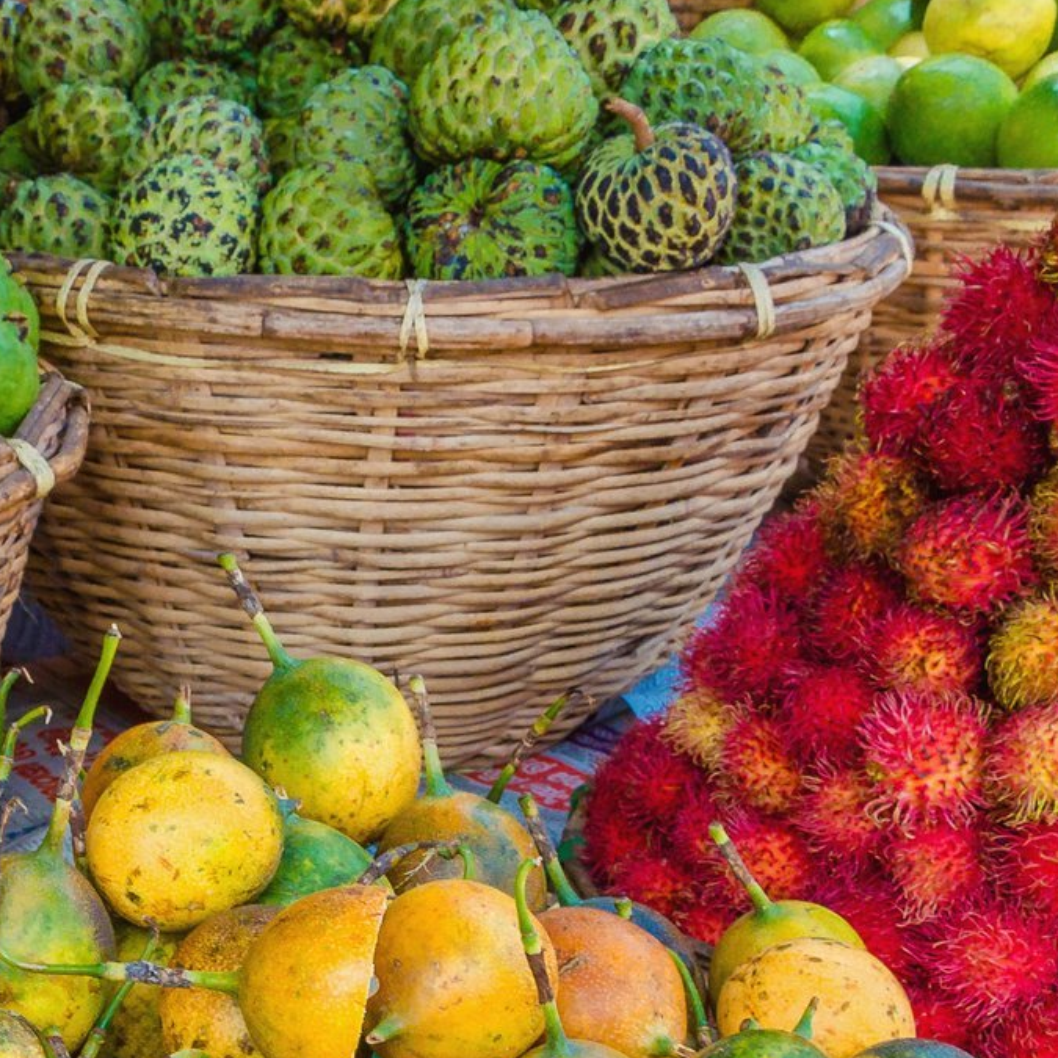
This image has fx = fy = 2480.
The woven wicker basket seen at [434, 467] sits 113 centimeters from the camera.
The scene depth at the spot at pixel [539, 365] is 110 centimeters.
The spot at pixel [430, 411] is at a depth of 111 centimeters.
As the crow flies, the spot at pixel [438, 634] to the woven wicker basket seen at [434, 467] is 9 centimeters.
Relative to the camera, the custard apple seen at [507, 93] sits at a depth of 118 centimeters.
As the crow flies, the custard apple seen at [507, 93] to the spot at pixel [539, 365] is 17 centimeters.
The spot at pixel [430, 411] and the spot at pixel [181, 317] sit about 12 centimeters from each other.
